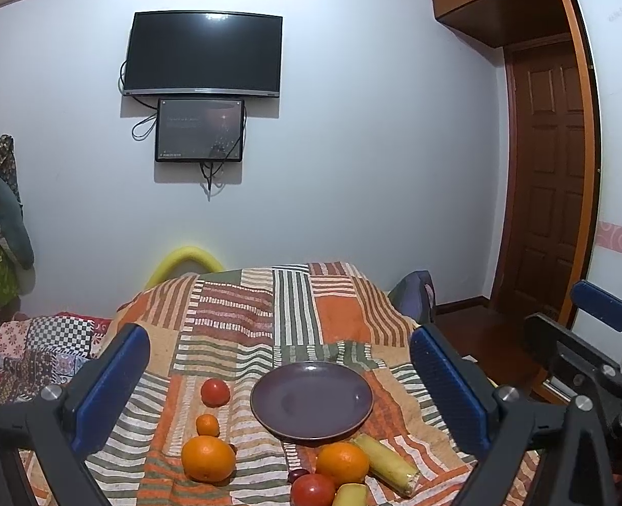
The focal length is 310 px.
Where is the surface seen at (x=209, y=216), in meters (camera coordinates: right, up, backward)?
(-0.479, 0.173, -1.415)

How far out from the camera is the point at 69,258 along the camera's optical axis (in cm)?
120.6

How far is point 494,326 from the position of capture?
6.430 feet

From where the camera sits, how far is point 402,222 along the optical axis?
5.886 feet

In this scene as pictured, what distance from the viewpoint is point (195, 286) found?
0.70 metres

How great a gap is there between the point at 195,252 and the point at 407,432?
49.05 inches

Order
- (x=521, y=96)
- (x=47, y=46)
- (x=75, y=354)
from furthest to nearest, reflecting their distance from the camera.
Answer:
(x=521, y=96)
(x=47, y=46)
(x=75, y=354)

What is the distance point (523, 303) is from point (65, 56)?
3186 millimetres

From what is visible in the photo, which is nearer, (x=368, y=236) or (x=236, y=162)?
(x=236, y=162)

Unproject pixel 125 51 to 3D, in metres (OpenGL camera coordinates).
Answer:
(-0.858, 0.952, -1.058)

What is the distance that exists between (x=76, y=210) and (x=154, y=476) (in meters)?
1.37

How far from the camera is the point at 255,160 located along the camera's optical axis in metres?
1.42

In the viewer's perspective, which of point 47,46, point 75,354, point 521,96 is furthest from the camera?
point 521,96

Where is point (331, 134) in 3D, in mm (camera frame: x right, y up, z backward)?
(115, 599, -1518)

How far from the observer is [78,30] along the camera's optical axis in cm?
91.7

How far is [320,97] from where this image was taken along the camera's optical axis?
144.8cm

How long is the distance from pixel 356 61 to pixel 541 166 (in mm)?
1422

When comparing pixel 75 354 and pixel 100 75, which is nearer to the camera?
pixel 75 354

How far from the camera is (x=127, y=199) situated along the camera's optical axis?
1256 mm

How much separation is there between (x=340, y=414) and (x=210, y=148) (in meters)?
1.19

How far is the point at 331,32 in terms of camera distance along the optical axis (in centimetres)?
137.1

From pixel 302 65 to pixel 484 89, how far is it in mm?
1423

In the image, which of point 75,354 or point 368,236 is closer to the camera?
point 75,354
